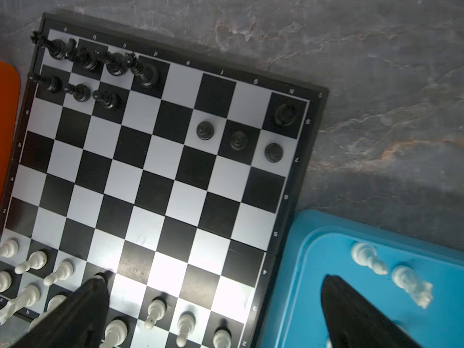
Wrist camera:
> Say the white pawn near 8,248 is blown rightward. Does it drift toward the middle or the edge of the image?
The middle.
> To drop the white pawn out of the shot soonest, which way should the camera pan, right or left?
Right.
> If the camera swivels sideways, in which direction, right or left, does the board near 141,201 get centred before it is lost?
Left.
